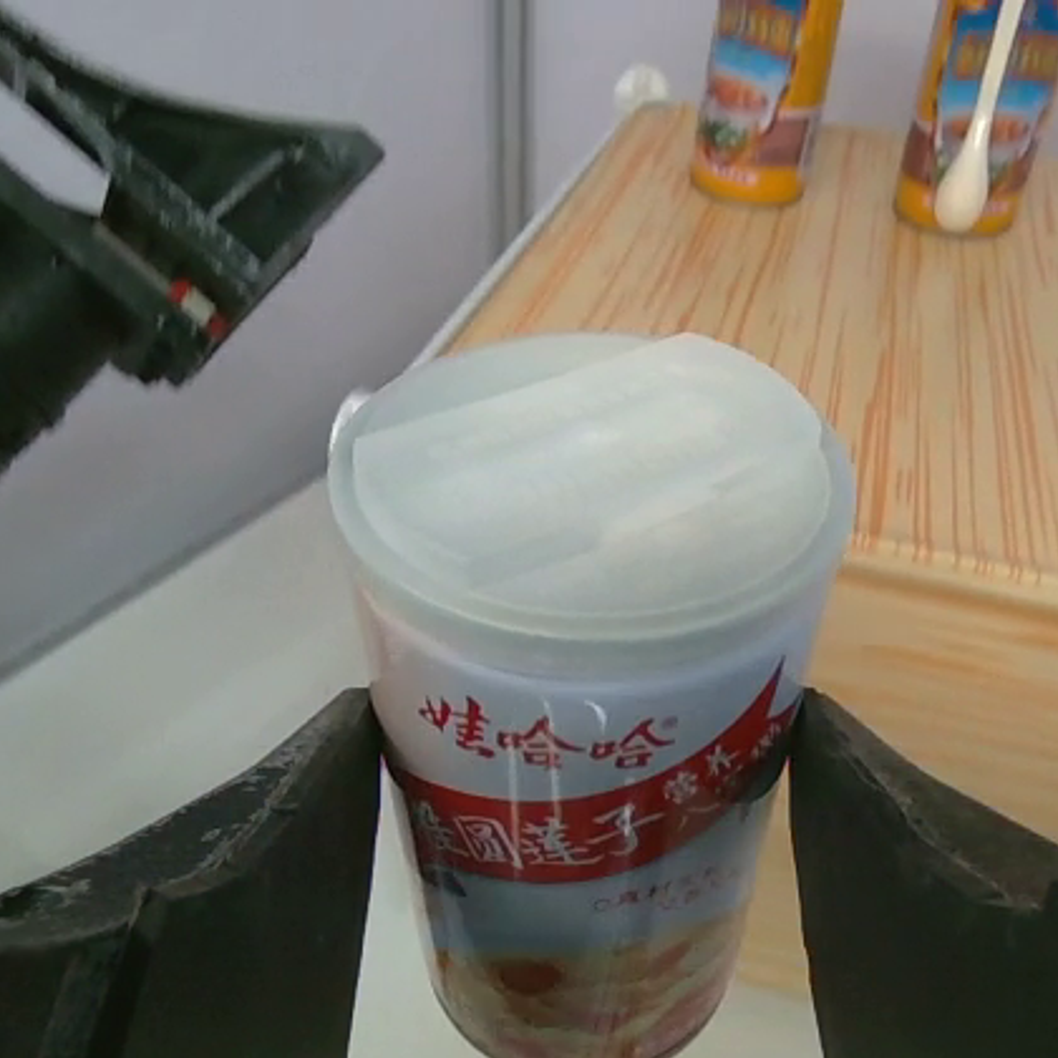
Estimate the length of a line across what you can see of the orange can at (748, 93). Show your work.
Real size ≈ 5.9 cm
Edges: (707, 86), (821, 107)
Size in the image = sqrt((821 - 707)^2 + (107 - 86)^2) = 116 px
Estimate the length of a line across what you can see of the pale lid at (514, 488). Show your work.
Real size ≈ 6.2 cm
Edges: (333, 488), (850, 488)
Size in the image = 850 - 333 = 517 px
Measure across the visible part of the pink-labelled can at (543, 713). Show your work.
Real size ≈ 5.7 cm
Edges: (385, 747), (809, 658)
Size in the image = sqrt((809 - 385)^2 + (747 - 658)^2) = 433 px
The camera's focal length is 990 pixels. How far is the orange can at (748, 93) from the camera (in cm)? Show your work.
Depth = focal length * real size / size in the image = 990 * 5.9 / 116 = 50.4 cm
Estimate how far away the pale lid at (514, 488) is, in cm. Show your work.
Depth = focal length * real size / size in the image = 990 * 6.2 / 517 = 11.9 cm
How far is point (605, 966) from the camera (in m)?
0.148
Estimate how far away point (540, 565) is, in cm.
11.1
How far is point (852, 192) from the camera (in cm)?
54.6
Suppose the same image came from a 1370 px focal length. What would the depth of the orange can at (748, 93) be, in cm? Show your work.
Depth = focal length * real size / size in the image = 1370 * 5.9 / 116 = 69.7 cm
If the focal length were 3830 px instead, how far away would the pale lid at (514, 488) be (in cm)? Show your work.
Depth = focal length * real size / size in the image = 3830 * 6.2 / 517 = 45.9 cm
